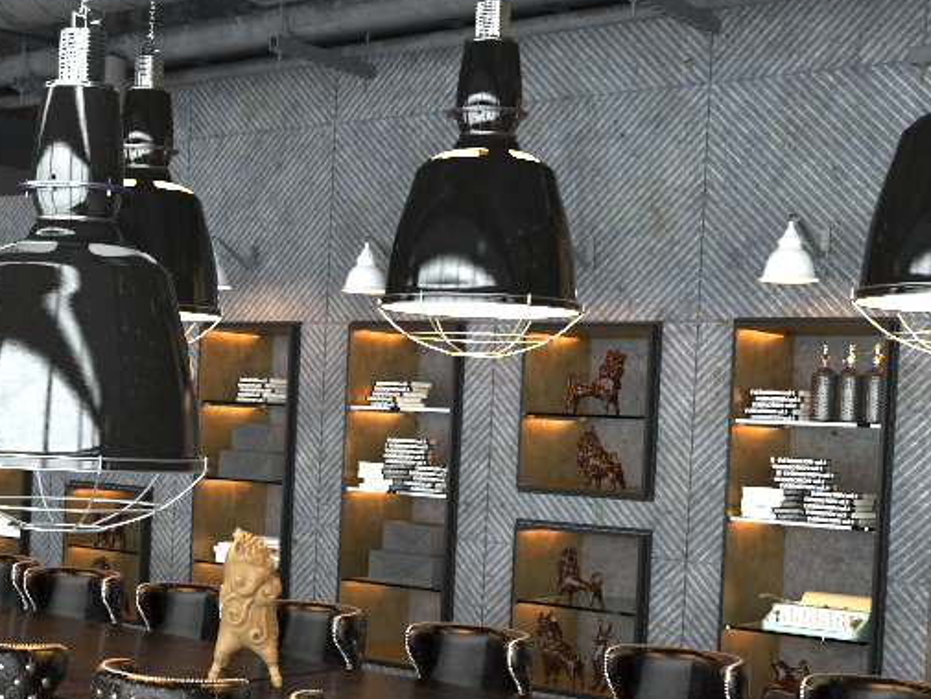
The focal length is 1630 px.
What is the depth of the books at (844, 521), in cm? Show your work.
Opposite edges: (805, 518), (875, 522)
Actual size ~ 31.4 cm
Size in pixels = sqrt((875 - 805)**2 + (522 - 518)**2) = 70 px
Depth = focal length * actual size / size in pixels = 1630 * 31.4 / 70 = 731.2 cm
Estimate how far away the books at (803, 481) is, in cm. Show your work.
Opposite edges: (773, 481), (833, 480)
Actual size ~ 27.3 cm
Size in pixels = sqrt((833 - 773)**2 + (481 - 480)**2) = 60 px
Depth = focal length * actual size / size in pixels = 1630 * 27.3 / 60 = 741.6 cm
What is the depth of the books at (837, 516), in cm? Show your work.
Opposite edges: (806, 518), (876, 515)
Actual size ~ 31.7 cm
Size in pixels = sqrt((876 - 806)**2 + (518 - 515)**2) = 70 px
Depth = focal length * actual size / size in pixels = 1630 * 31.7 / 70 = 738.2 cm
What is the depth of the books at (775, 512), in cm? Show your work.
Opposite edges: (740, 510), (803, 516)
Actual size ~ 28.6 cm
Size in pixels = sqrt((803 - 740)**2 + (516 - 510)**2) = 63 px
Depth = focal length * actual size / size in pixels = 1630 * 28.6 / 63 = 740.0 cm
